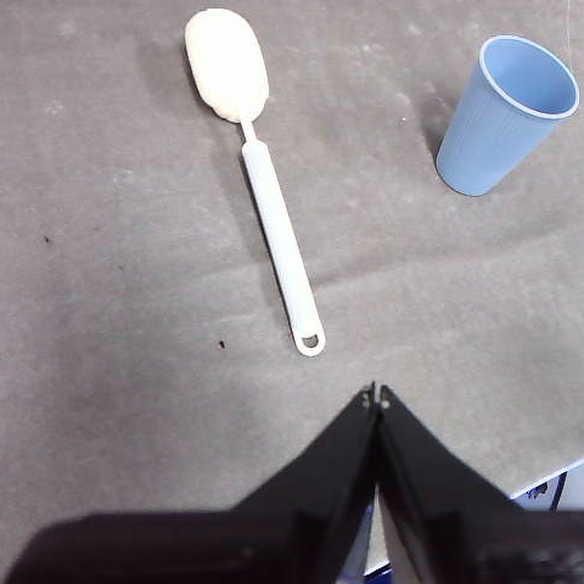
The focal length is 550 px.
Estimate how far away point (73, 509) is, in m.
0.276
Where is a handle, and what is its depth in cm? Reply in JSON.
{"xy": [284, 248], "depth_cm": 37.0}
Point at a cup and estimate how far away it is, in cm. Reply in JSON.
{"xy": [494, 133], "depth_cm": 40.9}
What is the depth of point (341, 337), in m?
0.372
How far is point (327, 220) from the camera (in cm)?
41.7
